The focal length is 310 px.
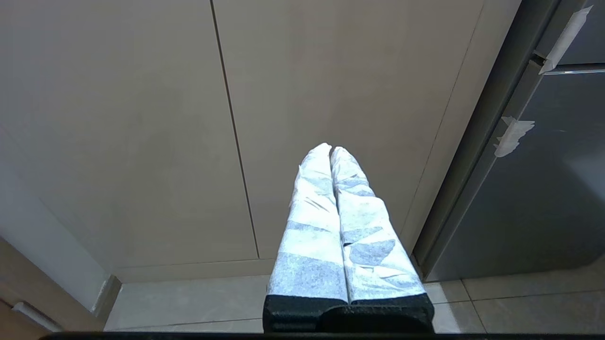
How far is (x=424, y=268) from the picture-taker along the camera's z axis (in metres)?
1.015

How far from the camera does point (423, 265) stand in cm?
102.1

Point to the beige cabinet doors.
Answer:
(239, 117)

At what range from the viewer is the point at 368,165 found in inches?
28.08
